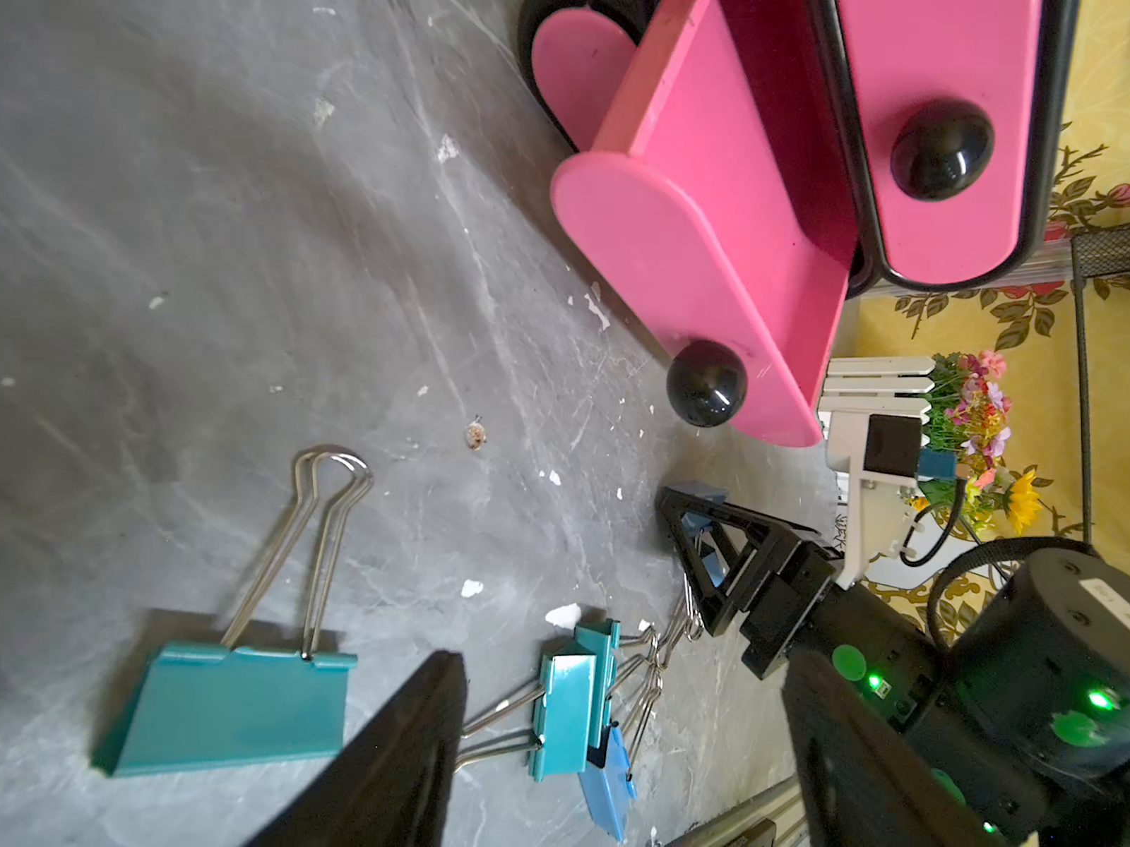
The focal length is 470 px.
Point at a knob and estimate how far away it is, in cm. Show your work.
Pixel: (946, 139)
Edges: (908, 121), (976, 179)
Apparent span = sqrt((976 - 908)^2 + (179 - 121)^2) = 89 px
Actual span: about 3.0 cm
Depth = focal length * actual span / apparent span = 470 * 3.0 / 89 = 15.8 cm
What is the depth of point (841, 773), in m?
0.07
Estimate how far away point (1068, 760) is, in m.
0.17
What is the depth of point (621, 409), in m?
0.27
